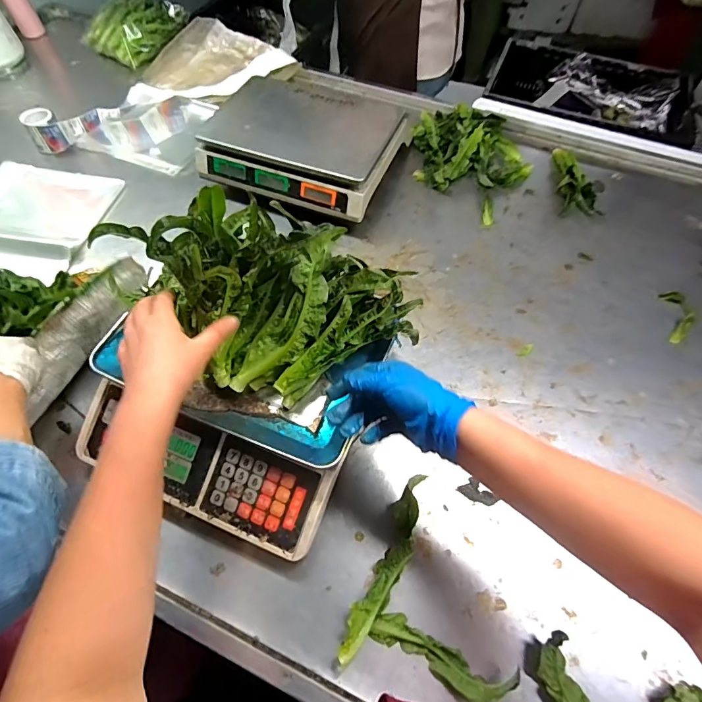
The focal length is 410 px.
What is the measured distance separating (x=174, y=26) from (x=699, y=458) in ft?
4.624

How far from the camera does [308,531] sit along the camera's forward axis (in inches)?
17.72

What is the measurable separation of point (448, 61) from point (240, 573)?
1.201 m

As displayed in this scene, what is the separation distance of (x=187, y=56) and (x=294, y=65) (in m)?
0.271

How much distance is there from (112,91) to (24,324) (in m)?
0.887

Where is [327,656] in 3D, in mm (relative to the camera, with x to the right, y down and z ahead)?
(-25, 331, 441)

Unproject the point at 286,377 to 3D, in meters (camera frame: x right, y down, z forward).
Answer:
(-0.071, 0.029, 0.446)

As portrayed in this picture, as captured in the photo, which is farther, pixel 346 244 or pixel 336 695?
pixel 346 244

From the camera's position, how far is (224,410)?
47.0 cm

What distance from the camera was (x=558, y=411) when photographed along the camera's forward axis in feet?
1.913

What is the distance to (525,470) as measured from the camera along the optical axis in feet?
1.025

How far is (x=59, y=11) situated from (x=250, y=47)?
2.004ft

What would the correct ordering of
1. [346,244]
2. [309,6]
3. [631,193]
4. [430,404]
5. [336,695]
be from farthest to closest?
[309,6] → [631,193] → [346,244] → [336,695] → [430,404]

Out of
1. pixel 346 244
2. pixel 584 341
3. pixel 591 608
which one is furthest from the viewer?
pixel 346 244

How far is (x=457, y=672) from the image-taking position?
1.394 ft

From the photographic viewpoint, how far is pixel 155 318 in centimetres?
38.4

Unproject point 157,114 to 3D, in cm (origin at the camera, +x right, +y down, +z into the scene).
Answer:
(-44.4, -54.3, 93.6)

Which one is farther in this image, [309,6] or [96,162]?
[309,6]

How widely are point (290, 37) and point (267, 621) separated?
131.9cm

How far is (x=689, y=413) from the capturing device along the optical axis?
578mm

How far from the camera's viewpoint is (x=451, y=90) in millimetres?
2177

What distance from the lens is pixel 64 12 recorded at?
114.3cm

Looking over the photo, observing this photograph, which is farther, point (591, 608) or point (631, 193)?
point (631, 193)
